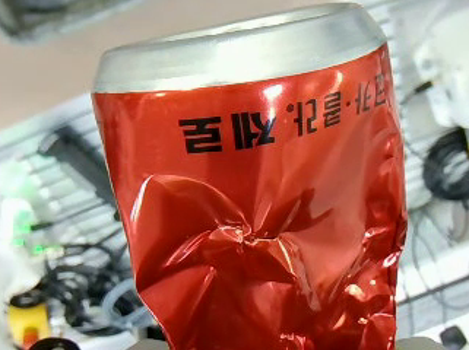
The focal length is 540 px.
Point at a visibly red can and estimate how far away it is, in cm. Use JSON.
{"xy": [252, 136], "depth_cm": 8.4}
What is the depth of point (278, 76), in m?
0.08
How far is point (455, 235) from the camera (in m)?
0.98
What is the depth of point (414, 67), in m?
0.78
